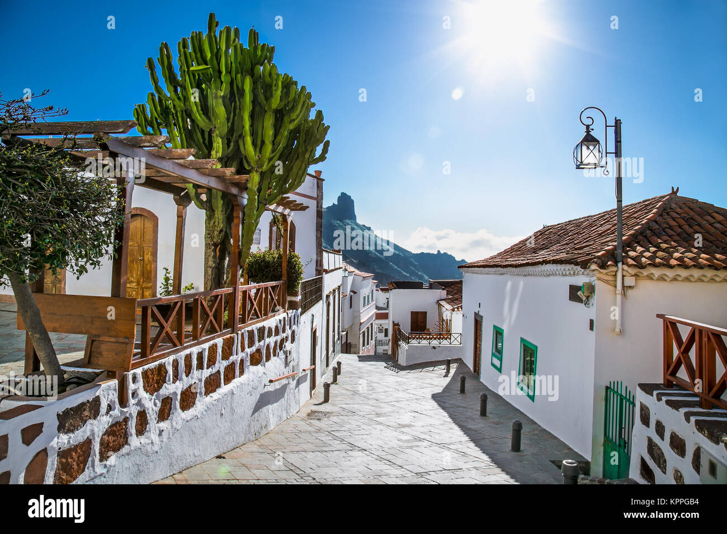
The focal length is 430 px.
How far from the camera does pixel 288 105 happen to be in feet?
27.6

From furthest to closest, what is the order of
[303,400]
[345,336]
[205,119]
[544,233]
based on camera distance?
[345,336], [544,233], [303,400], [205,119]

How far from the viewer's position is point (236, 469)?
5.35m

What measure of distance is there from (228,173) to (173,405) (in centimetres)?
317

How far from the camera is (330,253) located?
68.9 feet

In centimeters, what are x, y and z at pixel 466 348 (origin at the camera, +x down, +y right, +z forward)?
(301, 381, 1577)

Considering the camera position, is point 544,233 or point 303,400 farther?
point 544,233

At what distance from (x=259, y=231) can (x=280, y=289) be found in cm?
608

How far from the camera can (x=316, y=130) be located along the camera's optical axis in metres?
9.07

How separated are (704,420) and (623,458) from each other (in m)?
2.52

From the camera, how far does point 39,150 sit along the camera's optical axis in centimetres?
337

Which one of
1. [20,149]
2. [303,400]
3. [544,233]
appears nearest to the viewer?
[20,149]

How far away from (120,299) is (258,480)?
105 inches

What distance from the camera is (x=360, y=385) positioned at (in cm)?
1313

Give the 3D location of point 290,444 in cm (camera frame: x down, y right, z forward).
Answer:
(288, -118, 691)

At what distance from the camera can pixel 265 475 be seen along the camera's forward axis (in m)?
5.22

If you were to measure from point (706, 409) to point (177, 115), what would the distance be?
339 inches

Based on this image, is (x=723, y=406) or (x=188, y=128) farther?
(x=188, y=128)

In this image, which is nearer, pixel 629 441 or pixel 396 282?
pixel 629 441

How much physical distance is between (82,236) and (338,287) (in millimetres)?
17835

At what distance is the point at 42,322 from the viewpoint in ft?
12.5

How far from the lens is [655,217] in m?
7.47

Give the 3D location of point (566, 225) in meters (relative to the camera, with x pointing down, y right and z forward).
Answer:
(-1.13, 5.59, 11.73)
